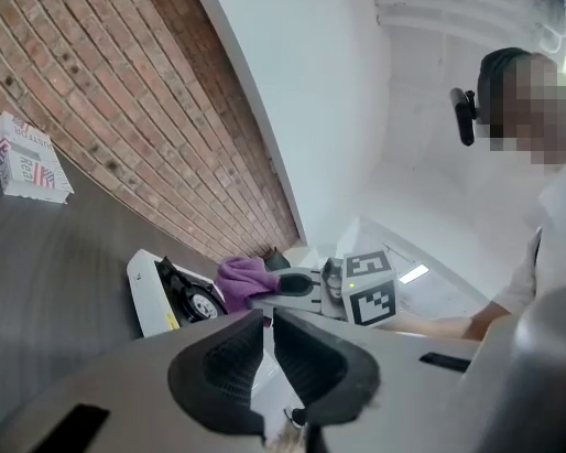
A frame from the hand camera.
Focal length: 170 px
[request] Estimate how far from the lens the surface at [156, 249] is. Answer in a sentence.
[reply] The z-distance from the camera to the surface at [156, 249] is 0.491m.
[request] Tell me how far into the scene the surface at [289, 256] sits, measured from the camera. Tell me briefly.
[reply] The camera is separated from the surface at [289, 256] by 1.729m.
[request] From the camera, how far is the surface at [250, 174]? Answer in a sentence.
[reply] The z-distance from the camera to the surface at [250, 174] is 0.902m.
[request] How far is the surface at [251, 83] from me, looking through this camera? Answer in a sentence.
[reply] The surface at [251, 83] has a depth from the camera of 0.516m.
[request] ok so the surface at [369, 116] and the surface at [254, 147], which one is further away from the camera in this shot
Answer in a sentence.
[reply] Comparing the surface at [369, 116] with the surface at [254, 147], the object at greater depth is the surface at [369, 116].
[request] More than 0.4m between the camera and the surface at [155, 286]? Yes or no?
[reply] no
